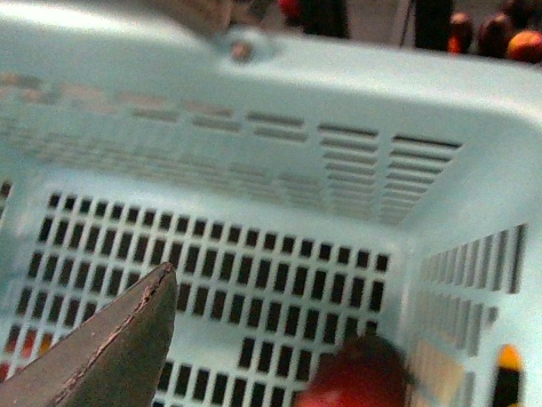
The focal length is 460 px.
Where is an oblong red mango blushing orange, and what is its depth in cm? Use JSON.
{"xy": [351, 405], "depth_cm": 26.5}
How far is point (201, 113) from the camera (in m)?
0.196
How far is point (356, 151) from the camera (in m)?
0.201
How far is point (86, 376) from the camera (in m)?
0.067
